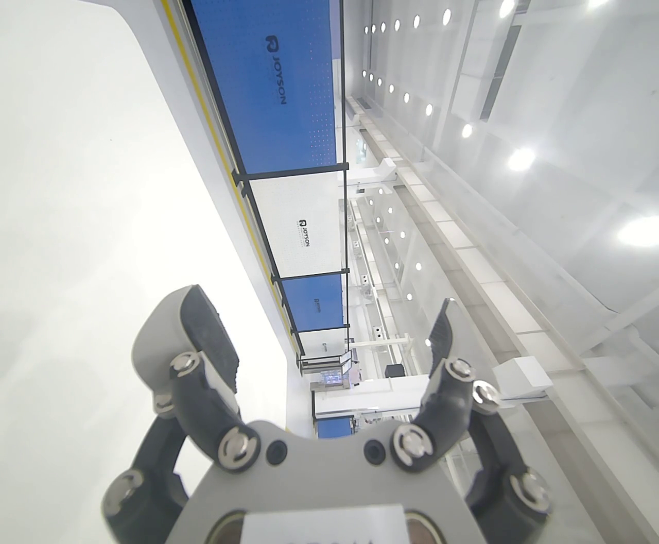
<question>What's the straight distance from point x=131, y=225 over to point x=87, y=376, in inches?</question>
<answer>6.4 in</answer>
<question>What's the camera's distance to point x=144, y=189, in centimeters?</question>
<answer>29.2 cm</answer>
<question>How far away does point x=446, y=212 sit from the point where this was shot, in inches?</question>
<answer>192.2 in</answer>
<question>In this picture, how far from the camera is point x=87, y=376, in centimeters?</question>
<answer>20.0 cm</answer>
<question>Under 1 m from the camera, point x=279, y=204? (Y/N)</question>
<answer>N</answer>
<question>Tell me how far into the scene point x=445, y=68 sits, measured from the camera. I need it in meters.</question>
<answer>4.518 m</answer>
